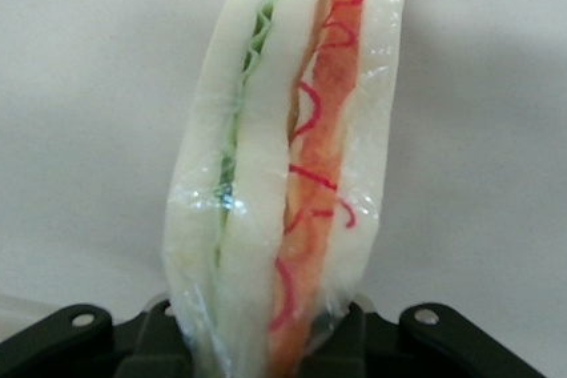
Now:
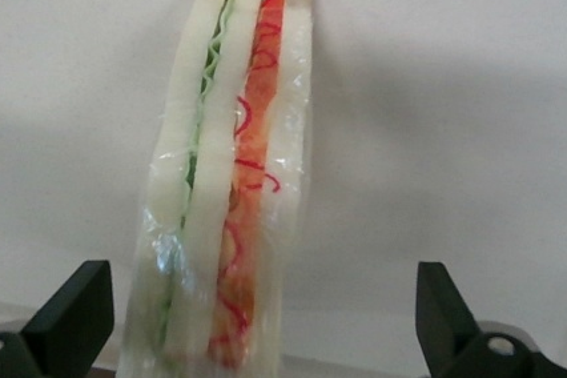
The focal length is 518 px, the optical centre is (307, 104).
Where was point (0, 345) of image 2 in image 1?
on the gripper
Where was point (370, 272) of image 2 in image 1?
[442, 277]
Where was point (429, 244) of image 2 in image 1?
[511, 247]
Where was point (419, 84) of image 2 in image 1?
[508, 61]
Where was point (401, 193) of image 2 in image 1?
[481, 189]
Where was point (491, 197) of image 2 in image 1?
out of view
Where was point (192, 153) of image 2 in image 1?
moved
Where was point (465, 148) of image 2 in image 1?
[559, 137]
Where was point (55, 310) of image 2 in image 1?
on the gripper
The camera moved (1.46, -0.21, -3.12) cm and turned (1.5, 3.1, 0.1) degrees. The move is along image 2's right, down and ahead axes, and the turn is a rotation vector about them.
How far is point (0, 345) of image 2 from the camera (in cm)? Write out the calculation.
Same point in image 1: it moves with the camera, so can't triangulate
Estimated depth ≈ 10.5 cm
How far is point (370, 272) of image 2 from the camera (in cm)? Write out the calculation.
Same point in image 1: (442, 277)
Lens distortion: small
Without the rotation = (442, 277) rotated by (-1.5, -3.1, -0.1) degrees = (414, 290)
Shift in x = 414 - 370 = 44 px
Pixels from centre = 414 - 307 = 107 px
Depth = (focal length · move right - pixels from centre · move ahead) / shift = (518 · 1.46 - 107 · (-3.12)) / 44 = (756.28 - (-333.84)) / 44 = 1090.12 / 44 = 24.8 cm
